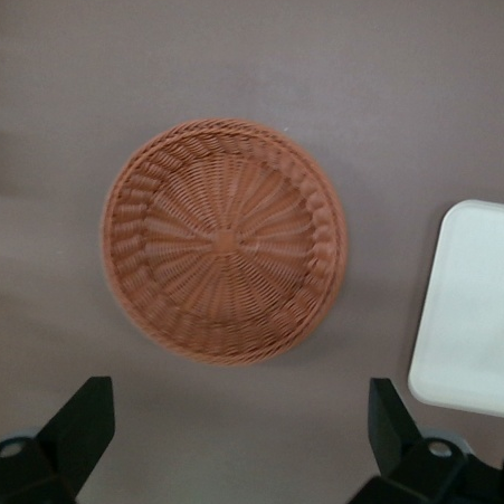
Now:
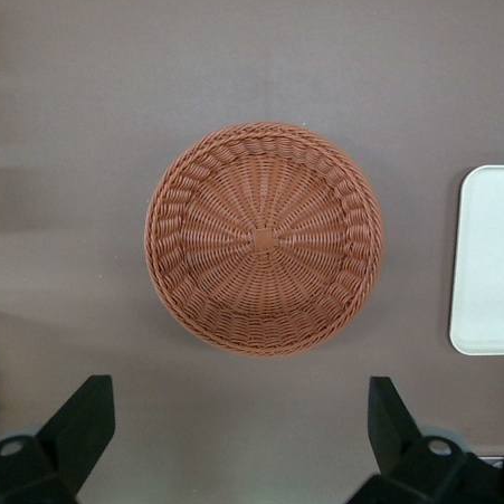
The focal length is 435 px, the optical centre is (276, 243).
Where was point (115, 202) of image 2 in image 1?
[85, 180]
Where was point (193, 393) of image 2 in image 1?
[134, 388]
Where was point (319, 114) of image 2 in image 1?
[302, 121]
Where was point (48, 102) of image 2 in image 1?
[36, 70]
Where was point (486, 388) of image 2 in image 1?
hidden
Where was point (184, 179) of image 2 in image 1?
[152, 166]
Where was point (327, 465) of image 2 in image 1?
[261, 490]
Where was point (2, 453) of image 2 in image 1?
on the gripper
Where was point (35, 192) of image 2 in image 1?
[9, 158]
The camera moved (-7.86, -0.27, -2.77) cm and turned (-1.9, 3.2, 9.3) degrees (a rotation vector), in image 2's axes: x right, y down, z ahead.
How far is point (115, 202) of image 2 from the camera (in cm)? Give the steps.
Same point in image 1: (85, 180)
Lens distortion: small
Corrected for the turn = (85, 180) rotated by (1.9, -3.2, -9.3) degrees = (45, 198)
Disparity in x = 45 - 115 = -70 px
Pixels from centre = 45 - 276 = -231 px
Depth = (focal length * move right - pixels from centre * move ahead) / disparity = (435 * (-7.86) - (-231) * (-2.77)) / (-70) = (-3419.1 - 639.87) / (-70) = -4058.97 / (-70) = 58.0 cm
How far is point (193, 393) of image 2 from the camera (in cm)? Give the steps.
Same point in image 1: (134, 388)
Lens distortion: small
Corrected for the turn = (134, 388) rotated by (1.9, -3.2, -9.3) degrees = (133, 398)
Disparity in x = 133 - 193 = -60 px
Pixels from centre = 133 - 276 = -143 px
Depth = (focal length * move right - pixels from centre * move ahead) / disparity = (435 * (-7.86) - (-143) * (-2.77)) / (-60) = (-3419.1 - 396.11) / (-60) = -3815.21 / (-60) = 63.6 cm
